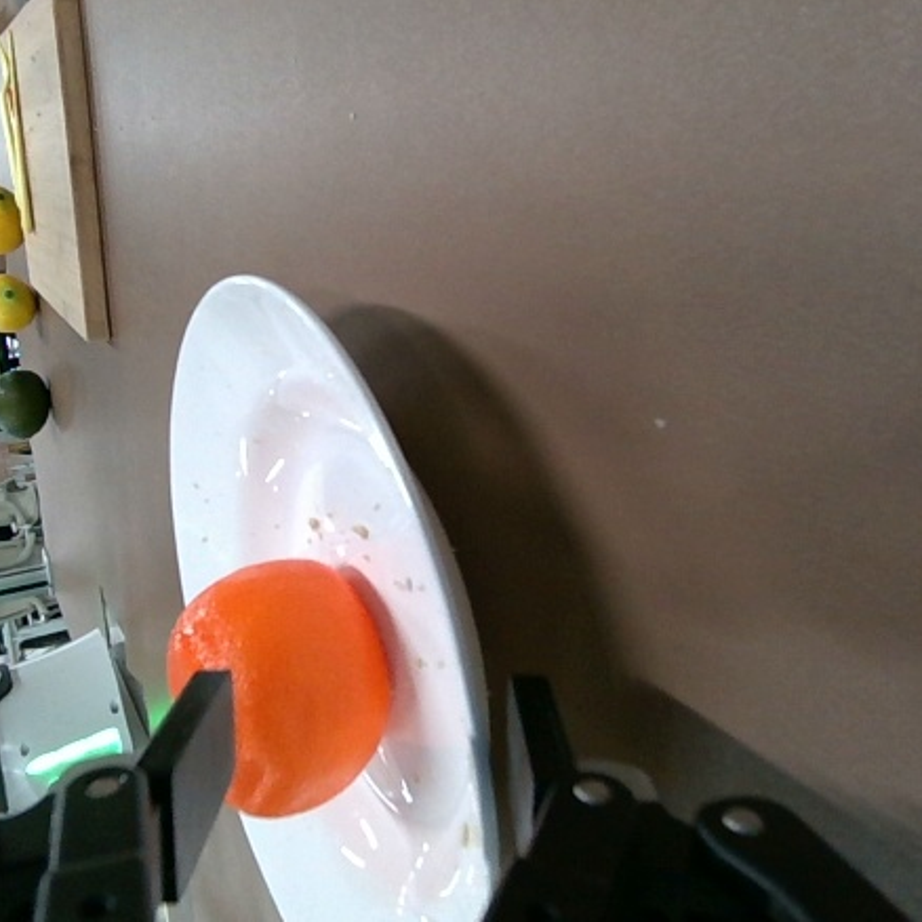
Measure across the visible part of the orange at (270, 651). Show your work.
Physical size: about 6.2 cm
Opposite edges: (232, 576), (340, 788)
Size in the image = sqrt((340 - 232)^2 + (788 - 576)^2) = 238 px
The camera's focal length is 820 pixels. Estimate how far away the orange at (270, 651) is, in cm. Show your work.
Distance = focal length * physical size / size in the image = 820 * 6.2 / 238 = 21.4 cm
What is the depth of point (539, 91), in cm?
15.6
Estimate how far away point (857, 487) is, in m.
0.11
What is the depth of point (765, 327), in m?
0.12
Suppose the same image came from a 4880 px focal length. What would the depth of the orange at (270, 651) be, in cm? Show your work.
Distance = focal length * physical size / size in the image = 4880 * 6.2 / 238 = 127.1 cm
